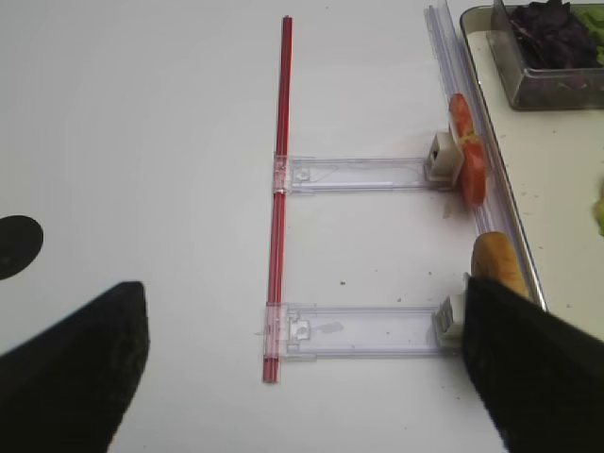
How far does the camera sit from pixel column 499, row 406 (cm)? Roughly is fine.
9 centimetres, roughly.
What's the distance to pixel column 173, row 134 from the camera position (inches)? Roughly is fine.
17 inches.
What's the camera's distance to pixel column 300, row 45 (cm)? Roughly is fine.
50 centimetres or so.
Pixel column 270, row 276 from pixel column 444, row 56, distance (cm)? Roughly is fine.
About 30 centimetres, straight-line.
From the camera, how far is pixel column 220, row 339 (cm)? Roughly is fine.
I'd say 33 centimetres.
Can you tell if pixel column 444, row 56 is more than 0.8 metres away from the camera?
no
